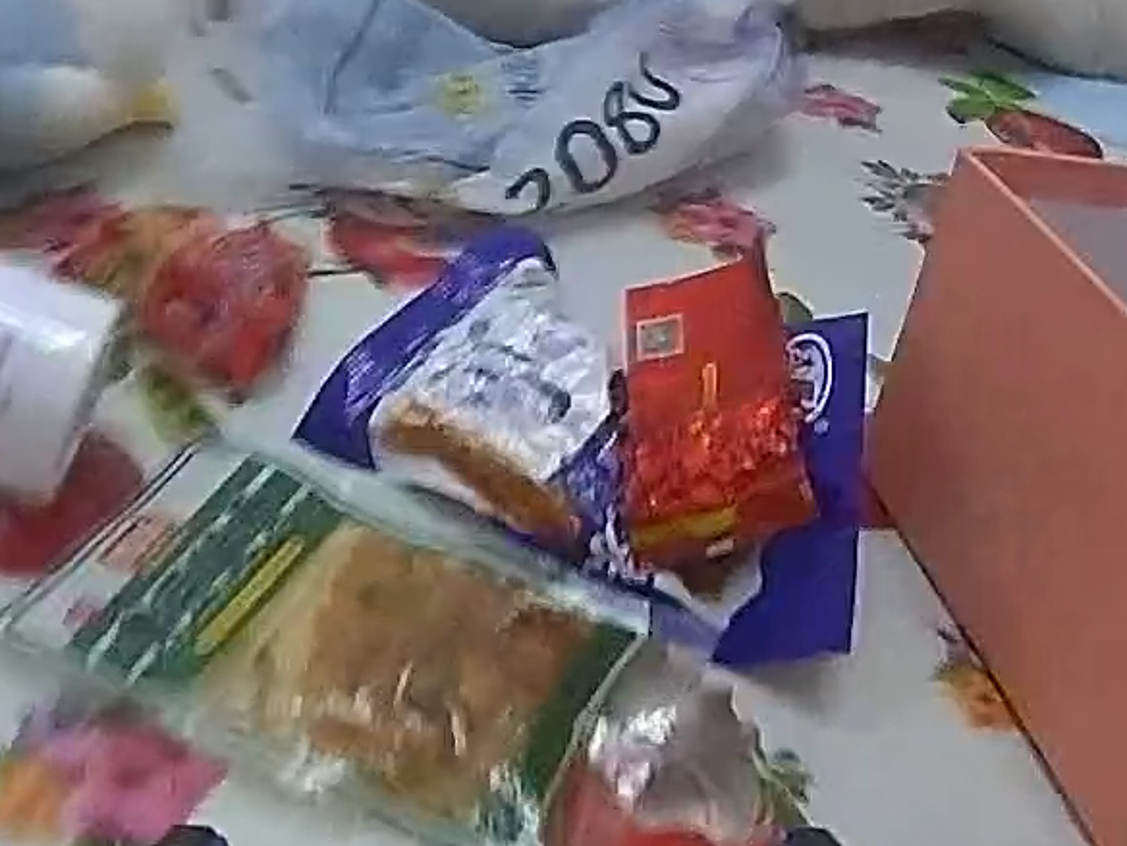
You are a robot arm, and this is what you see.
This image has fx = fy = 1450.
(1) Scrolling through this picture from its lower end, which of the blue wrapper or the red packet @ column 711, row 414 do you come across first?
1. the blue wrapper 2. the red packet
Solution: 1
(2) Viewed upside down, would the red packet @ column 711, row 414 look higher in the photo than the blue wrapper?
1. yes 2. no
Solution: 2
